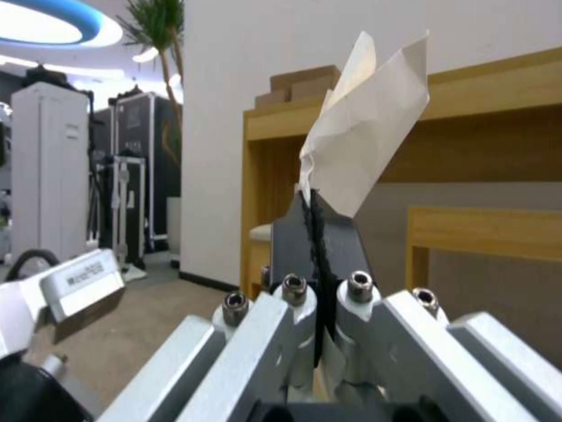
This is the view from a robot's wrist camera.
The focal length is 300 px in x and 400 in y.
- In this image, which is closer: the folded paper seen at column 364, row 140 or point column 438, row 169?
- The folded paper seen at column 364, row 140
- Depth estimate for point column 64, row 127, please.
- About 206.0 centimetres
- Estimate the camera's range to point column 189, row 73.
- About 227.5 centimetres
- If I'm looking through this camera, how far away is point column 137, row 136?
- About 325.6 centimetres
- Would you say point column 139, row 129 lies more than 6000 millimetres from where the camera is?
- No
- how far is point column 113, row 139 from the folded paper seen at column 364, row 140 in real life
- About 402.8 centimetres
